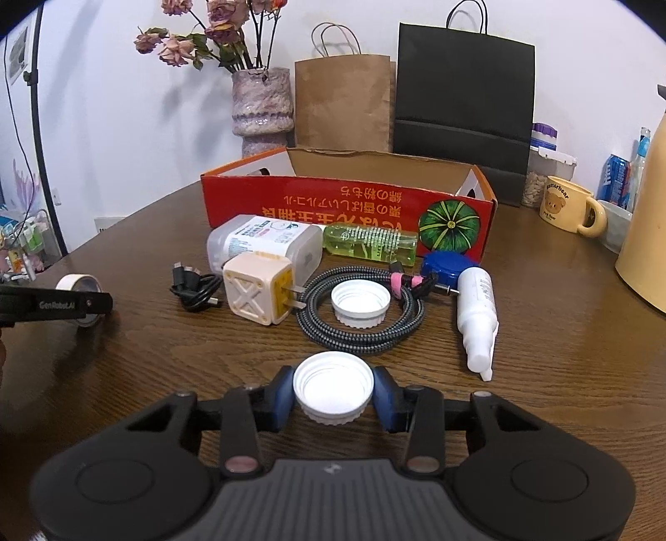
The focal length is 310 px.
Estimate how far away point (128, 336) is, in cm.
20.2
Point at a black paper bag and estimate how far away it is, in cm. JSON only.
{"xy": [465, 87], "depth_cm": 40.9}
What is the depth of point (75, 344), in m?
0.190
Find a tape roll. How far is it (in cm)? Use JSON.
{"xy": [70, 282], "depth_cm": 18.5}
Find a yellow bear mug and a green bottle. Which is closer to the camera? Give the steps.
Yellow bear mug: at (567, 203), depth ≈ 38.8 cm
Green bottle: at (371, 243), depth ≈ 27.6 cm
Compare the depths: 27.6 < 38.8
Closer: green bottle
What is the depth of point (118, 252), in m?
0.331
